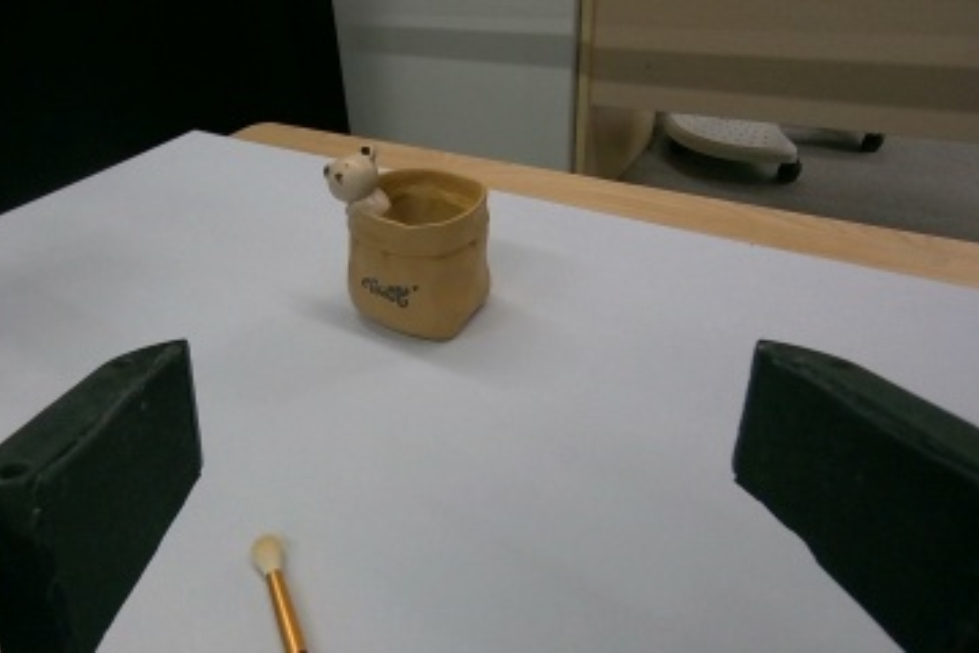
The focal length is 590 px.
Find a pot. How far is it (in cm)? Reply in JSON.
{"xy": [420, 254], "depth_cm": 30.5}
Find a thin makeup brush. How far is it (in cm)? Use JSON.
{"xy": [278, 594], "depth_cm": 22.4}
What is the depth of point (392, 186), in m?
0.351
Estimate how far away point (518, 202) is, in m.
0.468
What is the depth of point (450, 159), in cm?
60.5
